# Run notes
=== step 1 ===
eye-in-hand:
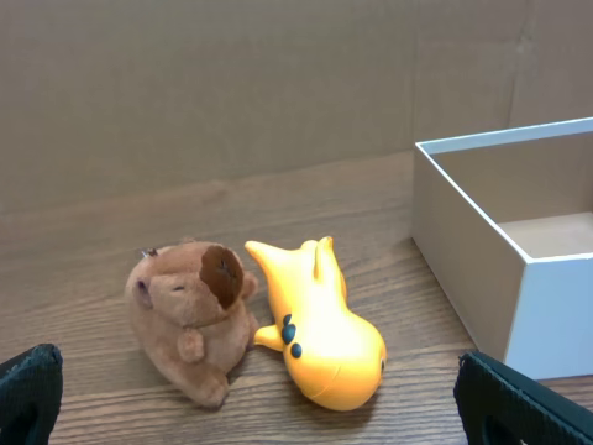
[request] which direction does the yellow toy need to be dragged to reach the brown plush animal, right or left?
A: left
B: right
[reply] A
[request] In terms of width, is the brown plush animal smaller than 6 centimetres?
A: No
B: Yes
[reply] A
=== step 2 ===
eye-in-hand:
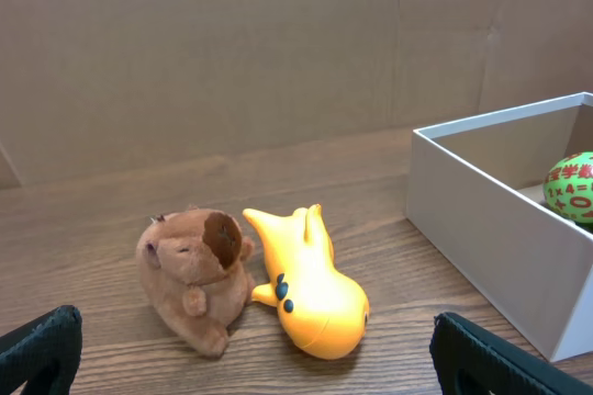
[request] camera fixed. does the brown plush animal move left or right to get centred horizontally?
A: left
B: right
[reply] B
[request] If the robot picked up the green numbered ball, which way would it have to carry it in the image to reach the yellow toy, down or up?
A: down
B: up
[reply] A
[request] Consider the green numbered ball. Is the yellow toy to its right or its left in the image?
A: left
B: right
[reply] A
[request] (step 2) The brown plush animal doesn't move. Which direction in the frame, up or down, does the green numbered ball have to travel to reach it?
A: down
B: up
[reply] A
